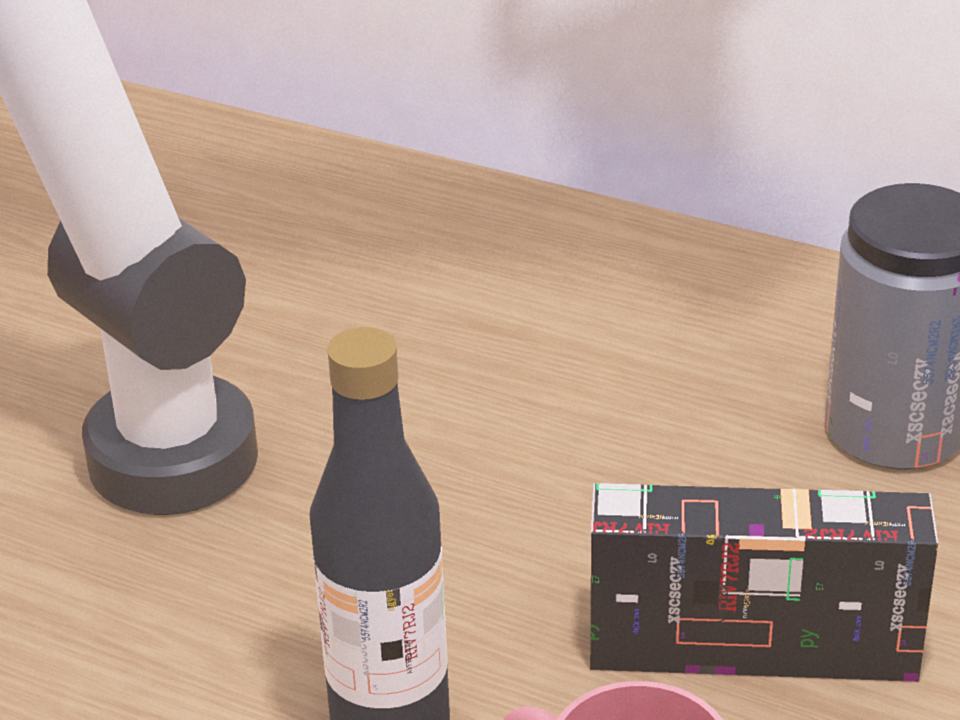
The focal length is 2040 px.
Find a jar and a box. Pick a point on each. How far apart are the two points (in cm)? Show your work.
Jar: pixel (898, 329), depth ≈ 110.7 cm
Box: pixel (761, 581), depth ≈ 100.1 cm
Gap in the image plane ≈ 15.3 cm
Depth gap = 110.7 − 100.1 = 10.6 cm
Straight-line distance = √(gap in the image plane² + depth gap²) = √(15.3² + 10.6²) = 18.6 cm
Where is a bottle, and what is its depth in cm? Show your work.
Location: (377, 548)
Opposite edges: (311, 528), (439, 521)
Span in pixels = √((439 − 311)² + (528 − 521)²) = 128 px
True span ≈ 5.9 cm
Distance from the camera = focal length × true span ÷ span in pixels = 2040 × 5.9 ÷ 128 = 94.0 cm
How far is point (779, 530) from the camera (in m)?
0.988
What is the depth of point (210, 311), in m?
1.100
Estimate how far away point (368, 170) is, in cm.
145.2
